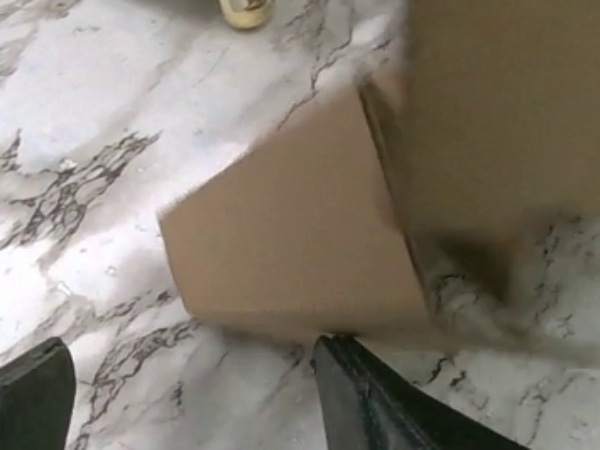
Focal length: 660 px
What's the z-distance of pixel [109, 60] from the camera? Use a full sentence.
The distance between the lens and pixel [109, 60] is 0.297 m.
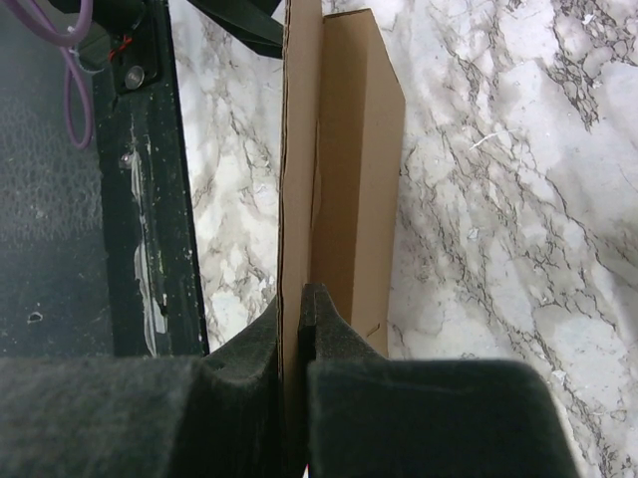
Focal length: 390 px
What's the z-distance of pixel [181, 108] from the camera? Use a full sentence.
The distance between the lens and pixel [181, 108] is 0.455 m.
